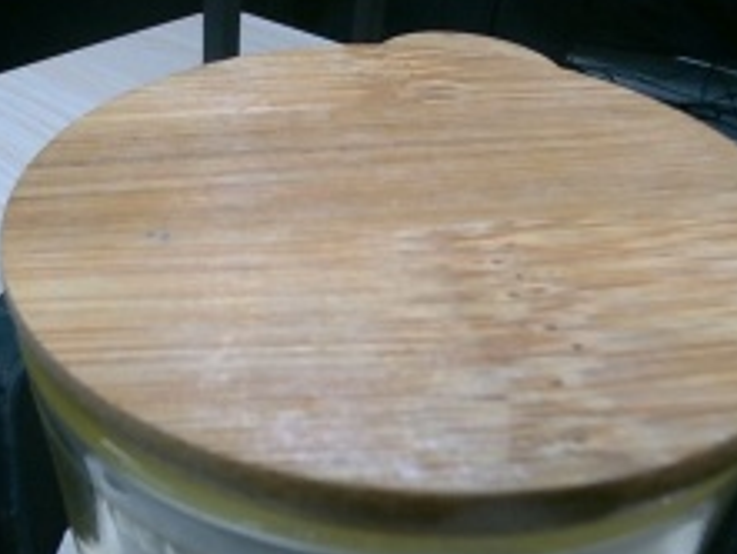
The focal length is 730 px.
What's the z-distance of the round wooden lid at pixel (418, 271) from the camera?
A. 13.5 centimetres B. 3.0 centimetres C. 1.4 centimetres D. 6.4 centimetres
D. 6.4 centimetres
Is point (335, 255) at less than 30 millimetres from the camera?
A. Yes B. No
B. No
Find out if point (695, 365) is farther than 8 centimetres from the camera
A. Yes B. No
B. No
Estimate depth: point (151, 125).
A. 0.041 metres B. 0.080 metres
B. 0.080 metres
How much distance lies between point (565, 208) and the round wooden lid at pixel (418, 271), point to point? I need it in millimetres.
18 millimetres
